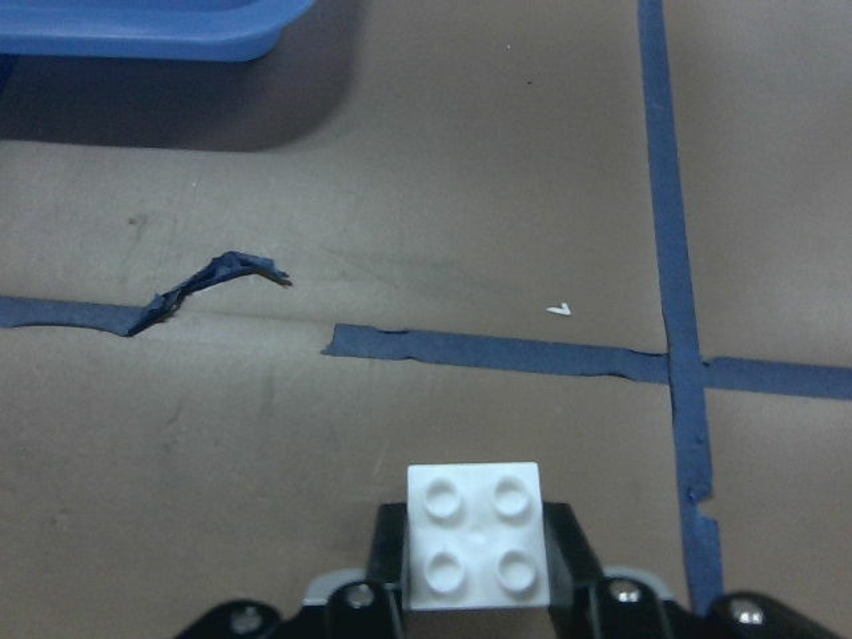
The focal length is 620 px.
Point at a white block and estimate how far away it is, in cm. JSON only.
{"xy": [477, 555], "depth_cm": 14.4}
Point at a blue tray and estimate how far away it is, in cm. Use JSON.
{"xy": [176, 29], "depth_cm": 18.7}
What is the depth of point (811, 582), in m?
0.16
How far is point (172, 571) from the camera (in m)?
0.16
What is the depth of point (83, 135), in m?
0.21
